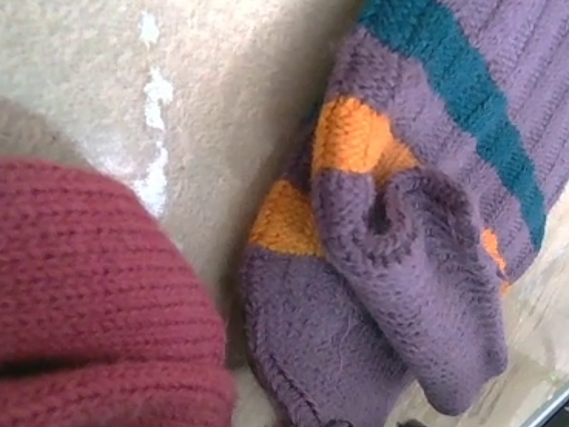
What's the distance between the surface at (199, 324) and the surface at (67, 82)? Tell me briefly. roughly 1.2 in
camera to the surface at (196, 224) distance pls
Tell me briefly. About 3.3 in from the camera.
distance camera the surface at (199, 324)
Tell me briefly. Depth: 2.8 in.
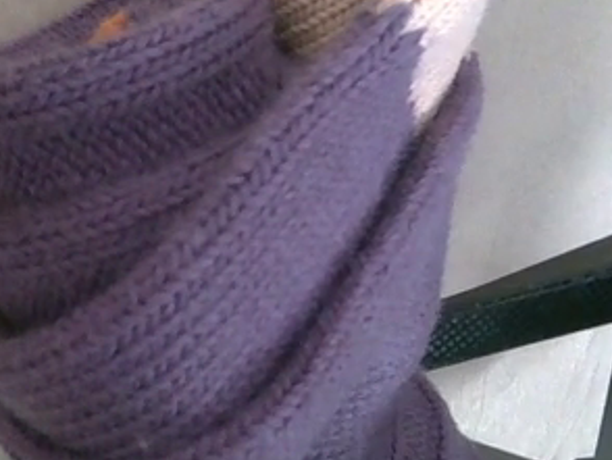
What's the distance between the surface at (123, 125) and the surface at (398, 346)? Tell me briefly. roughly 1.4 in
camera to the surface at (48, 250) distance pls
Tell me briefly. About 2.6 in from the camera.
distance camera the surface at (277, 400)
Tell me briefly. Depth: 2.6 in.
